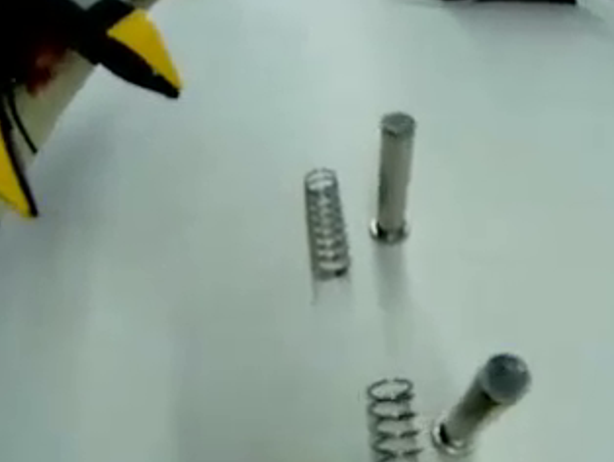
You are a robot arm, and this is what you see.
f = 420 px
Need depth of the surface at (137, 359) from the camera. (in cm) Round it. Don't use digits.
=> fifteen centimetres
Which is the far one, the surface at (59, 200) or the surface at (413, 404)?
=> the surface at (59, 200)
What is the true 3D distance from the surface at (59, 200) to the surface at (374, 235), in cm? Round it. Don't use digits.
=> twenty centimetres
